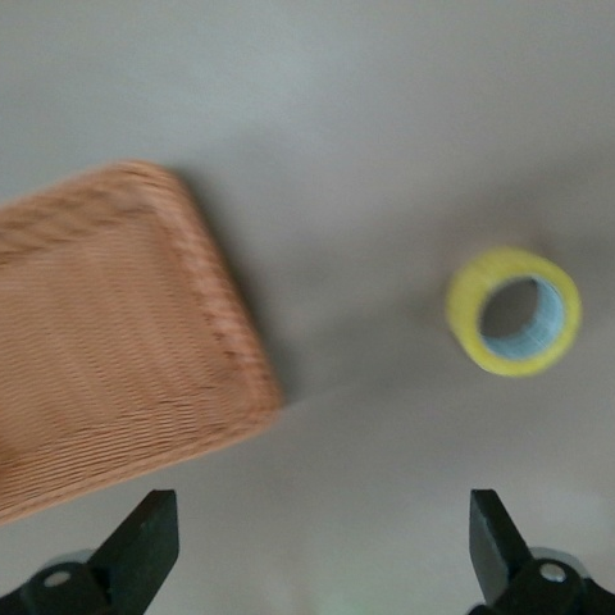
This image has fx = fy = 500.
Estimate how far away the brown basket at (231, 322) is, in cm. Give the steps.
True size ≈ 24.4 cm
Opposite edges: (20, 200), (118, 481)
Apparent size = √((118 − 20)² + (481 − 200)²) = 298 px
Distance = focal length × true size ÷ apparent size = 500 × 24.4 ÷ 298 = 40.9 cm
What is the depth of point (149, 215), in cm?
41.5
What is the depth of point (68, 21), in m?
0.374
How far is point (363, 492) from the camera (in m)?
0.533
